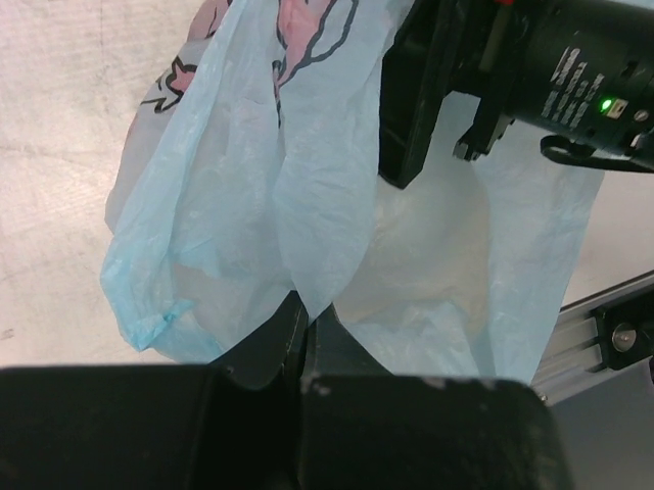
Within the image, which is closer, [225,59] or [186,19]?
[225,59]

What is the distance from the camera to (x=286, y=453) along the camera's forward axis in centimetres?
6.2

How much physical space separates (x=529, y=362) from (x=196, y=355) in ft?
0.75

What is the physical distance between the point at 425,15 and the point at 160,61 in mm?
207

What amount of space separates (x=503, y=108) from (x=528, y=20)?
0.118 feet

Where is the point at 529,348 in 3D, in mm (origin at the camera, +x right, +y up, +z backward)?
(143, -69, -278)

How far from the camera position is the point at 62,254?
0.28 m

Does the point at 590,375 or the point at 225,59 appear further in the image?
the point at 590,375

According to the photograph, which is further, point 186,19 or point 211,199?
point 186,19

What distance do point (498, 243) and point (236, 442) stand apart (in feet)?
0.89

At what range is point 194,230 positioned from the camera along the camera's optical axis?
0.548 ft

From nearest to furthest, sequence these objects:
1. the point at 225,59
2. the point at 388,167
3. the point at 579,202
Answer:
the point at 225,59
the point at 388,167
the point at 579,202

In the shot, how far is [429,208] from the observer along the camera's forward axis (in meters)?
0.28

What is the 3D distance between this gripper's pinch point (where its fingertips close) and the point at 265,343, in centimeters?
5.9

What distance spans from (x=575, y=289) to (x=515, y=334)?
0.16 m

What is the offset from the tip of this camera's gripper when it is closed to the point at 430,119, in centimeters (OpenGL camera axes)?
(5.1, 7.3, -2.4)

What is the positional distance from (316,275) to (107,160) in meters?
0.23

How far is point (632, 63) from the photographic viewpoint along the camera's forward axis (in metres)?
0.15

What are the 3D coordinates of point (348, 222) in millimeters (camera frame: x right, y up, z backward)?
(8, 9, -127)

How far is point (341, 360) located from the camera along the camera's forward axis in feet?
0.27

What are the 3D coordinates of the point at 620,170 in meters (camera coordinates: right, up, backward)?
(0.140, 0.037, -0.188)

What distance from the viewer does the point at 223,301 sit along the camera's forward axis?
0.568ft

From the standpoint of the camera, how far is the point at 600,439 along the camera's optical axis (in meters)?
0.41

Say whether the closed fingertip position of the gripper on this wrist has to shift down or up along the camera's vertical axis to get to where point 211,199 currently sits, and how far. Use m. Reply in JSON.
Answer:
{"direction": "up", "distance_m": 0.038}

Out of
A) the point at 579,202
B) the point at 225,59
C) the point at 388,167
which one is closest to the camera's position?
the point at 225,59

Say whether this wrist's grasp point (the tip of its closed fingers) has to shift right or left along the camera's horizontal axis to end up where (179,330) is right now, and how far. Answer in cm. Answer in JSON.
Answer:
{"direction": "left", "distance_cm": 5.7}

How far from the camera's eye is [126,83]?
27.9 cm
